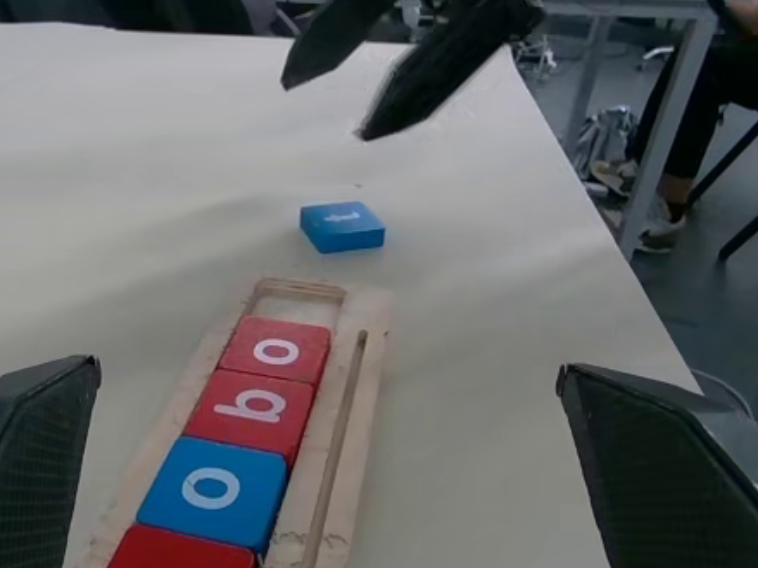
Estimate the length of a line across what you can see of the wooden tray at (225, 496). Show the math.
True size ≈ 6.0 cm
Edges: (126, 472), (352, 529)
Apparent size = √((352 - 126)² + (529 - 472)²) = 233 px
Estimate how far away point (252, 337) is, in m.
0.232
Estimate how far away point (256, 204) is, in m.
0.358
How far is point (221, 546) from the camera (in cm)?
15.7
